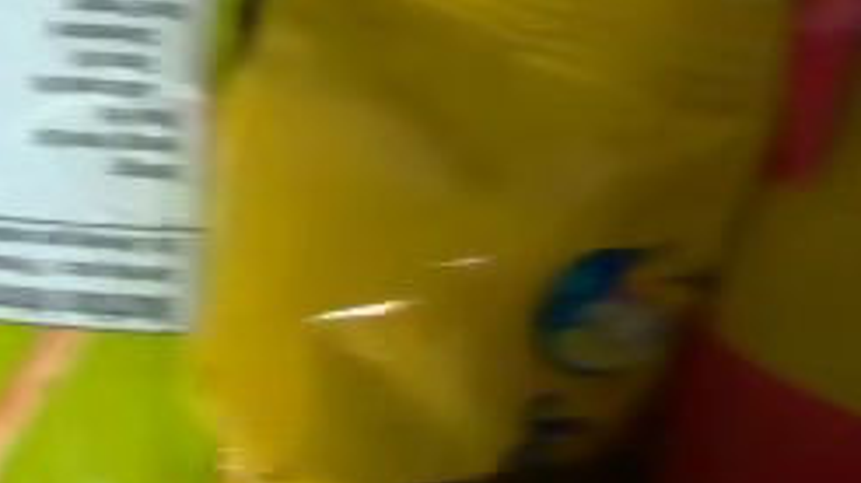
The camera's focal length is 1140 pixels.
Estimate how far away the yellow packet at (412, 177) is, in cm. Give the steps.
Physical size ≈ 4.0 cm
Opposite edges: (216, 146), (721, 227)
Size in pixels = sqrt((721 - 216)^2 + (227 - 146)^2) = 511 px
Depth = focal length * physical size / size in pixels = 1140 * 4.0 / 511 = 8.9 cm
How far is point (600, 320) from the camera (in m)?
0.084
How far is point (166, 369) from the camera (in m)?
0.099
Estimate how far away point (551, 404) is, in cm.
8.6
